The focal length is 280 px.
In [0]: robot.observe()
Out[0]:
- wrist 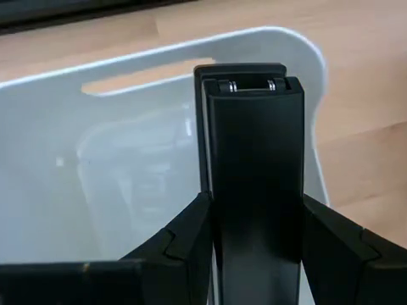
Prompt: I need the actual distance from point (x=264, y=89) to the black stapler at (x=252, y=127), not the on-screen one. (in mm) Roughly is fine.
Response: Just about 15mm.

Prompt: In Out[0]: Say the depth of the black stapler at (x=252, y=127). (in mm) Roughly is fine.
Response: The camera is 80mm from the black stapler at (x=252, y=127).

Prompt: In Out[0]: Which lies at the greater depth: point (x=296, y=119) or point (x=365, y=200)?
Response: Point (x=365, y=200) is further.

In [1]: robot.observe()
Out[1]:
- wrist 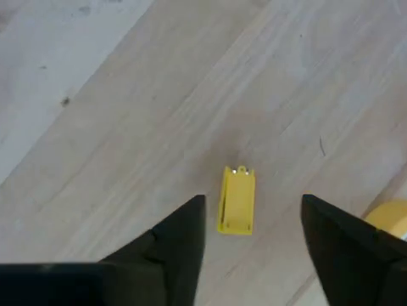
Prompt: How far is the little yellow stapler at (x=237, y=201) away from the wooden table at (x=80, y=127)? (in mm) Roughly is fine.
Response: About 97mm, straight-line.

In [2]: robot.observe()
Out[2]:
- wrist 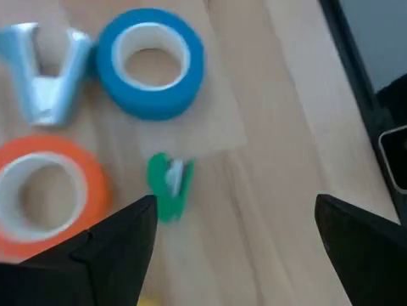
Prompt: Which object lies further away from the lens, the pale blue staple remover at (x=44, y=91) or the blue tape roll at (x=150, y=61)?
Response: The blue tape roll is the more distant one.

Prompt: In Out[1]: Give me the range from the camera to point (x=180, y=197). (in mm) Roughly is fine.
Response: It's 167mm away.

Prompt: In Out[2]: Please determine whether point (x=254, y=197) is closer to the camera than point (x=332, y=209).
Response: Nope.

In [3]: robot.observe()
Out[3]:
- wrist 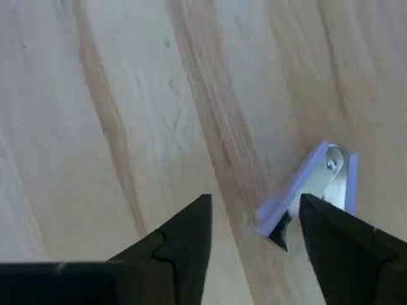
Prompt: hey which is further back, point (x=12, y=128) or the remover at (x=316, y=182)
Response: Point (x=12, y=128) is the farther one.

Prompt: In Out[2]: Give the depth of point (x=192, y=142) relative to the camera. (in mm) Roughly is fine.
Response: 171mm.

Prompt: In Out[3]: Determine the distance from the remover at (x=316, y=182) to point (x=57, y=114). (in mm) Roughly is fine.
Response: About 125mm apart.

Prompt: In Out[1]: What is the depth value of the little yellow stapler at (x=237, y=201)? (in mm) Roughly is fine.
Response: 150mm, roughly.

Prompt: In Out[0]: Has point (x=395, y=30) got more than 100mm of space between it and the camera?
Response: Yep.

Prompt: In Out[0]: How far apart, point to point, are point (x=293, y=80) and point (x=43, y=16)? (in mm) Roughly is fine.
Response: Close to 158mm.

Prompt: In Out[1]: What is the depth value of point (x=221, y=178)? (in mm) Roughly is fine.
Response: I'd estimate 167mm.

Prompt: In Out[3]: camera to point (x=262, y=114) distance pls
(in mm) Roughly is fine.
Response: Its depth is about 130mm.

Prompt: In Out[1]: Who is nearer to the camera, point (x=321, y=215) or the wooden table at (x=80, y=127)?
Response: point (x=321, y=215)

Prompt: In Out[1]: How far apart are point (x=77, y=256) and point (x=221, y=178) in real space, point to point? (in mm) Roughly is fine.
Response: My estimate is 97mm.

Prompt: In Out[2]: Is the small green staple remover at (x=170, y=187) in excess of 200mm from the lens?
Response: Nope.

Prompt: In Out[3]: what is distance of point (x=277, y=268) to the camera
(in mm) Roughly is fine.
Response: Its depth is about 135mm.

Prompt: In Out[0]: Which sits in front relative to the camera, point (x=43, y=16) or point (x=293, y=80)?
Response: Point (x=293, y=80) is nearer.

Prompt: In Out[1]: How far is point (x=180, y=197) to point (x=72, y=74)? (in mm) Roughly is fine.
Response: It's about 91mm.

